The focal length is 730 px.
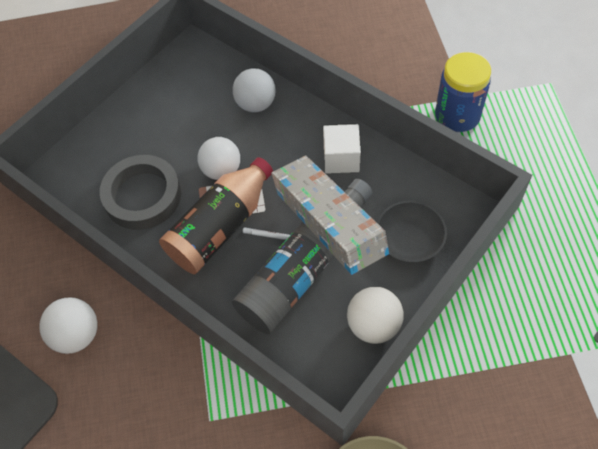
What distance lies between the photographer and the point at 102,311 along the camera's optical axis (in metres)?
0.93

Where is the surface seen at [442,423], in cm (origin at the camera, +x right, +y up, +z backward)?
(16.5, -22.9, -84.1)

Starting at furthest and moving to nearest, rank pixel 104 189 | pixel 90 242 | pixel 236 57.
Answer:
1. pixel 236 57
2. pixel 104 189
3. pixel 90 242

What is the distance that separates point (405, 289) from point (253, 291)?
19.8 cm

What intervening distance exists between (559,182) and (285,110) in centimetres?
40.0

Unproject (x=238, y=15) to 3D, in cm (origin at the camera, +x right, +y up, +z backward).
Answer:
(-8.9, 30.8, -107.8)

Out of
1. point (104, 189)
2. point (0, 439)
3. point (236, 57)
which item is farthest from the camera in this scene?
point (236, 57)

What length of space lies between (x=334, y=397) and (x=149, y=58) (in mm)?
602

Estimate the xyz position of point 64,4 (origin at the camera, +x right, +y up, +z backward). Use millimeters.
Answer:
(-810, 759, -2527)

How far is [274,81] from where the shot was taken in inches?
43.51

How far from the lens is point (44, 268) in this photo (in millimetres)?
965

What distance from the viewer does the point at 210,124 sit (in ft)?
3.51

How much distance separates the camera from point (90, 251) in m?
0.97

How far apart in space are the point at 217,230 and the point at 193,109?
9.78 inches

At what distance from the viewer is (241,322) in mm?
911

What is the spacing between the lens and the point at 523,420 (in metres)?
0.84

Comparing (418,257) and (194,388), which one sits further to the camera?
(418,257)

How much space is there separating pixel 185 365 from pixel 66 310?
0.15m

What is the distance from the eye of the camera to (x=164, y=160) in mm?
1011

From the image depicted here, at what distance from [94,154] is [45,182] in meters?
0.08

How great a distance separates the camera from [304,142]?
104.6cm

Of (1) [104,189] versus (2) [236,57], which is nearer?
(1) [104,189]

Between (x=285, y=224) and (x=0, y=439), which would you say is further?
(x=285, y=224)
